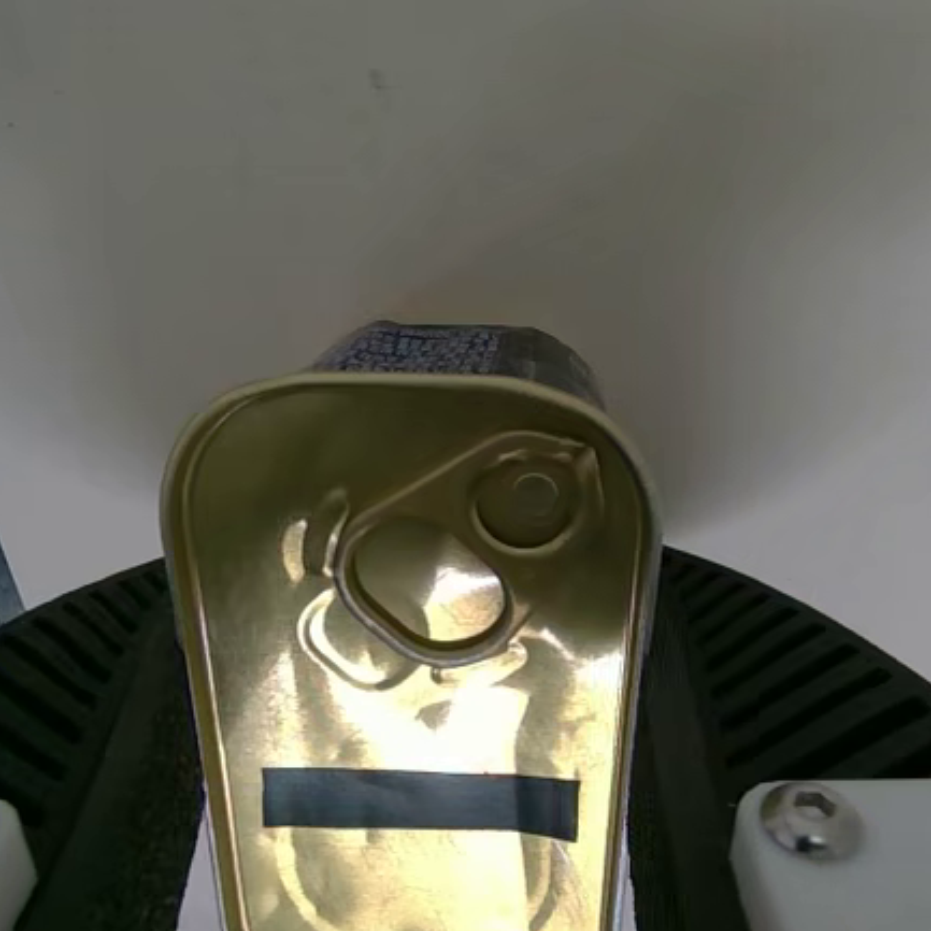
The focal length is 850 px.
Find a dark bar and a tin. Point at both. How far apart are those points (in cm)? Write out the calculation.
Dark bar: pixel (304, 796), depth ≈ 11.5 cm
Tin: pixel (413, 547), depth ≈ 9.9 cm
Gap in the image plane ≈ 3.8 cm
Depth gap = 11.5 - 9.9 = 1.6 cm
Total distance = √(gap in the image plane² + depth gap²) = √(3.8² + 1.6²) = 4.1 cm
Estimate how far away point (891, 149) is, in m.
0.12
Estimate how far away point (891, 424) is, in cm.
13.5
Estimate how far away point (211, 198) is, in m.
0.13
